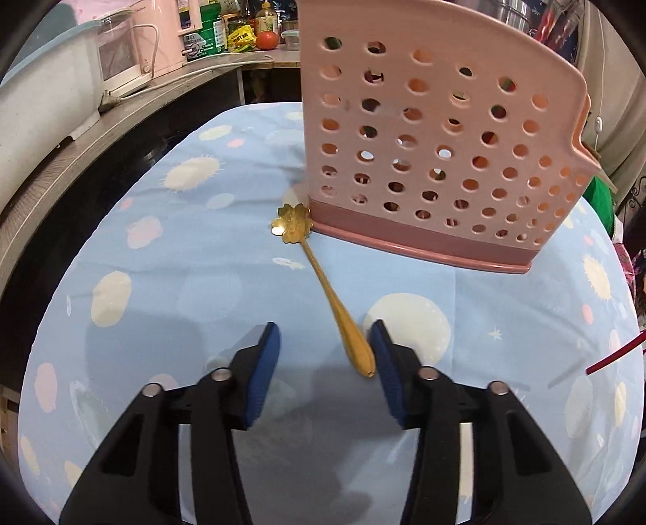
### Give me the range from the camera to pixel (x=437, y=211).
~0.125 metres

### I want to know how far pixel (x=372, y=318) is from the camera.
~0.129 metres

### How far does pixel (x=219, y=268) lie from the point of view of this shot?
~0.146 metres

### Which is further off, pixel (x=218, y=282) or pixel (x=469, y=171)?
pixel (x=218, y=282)

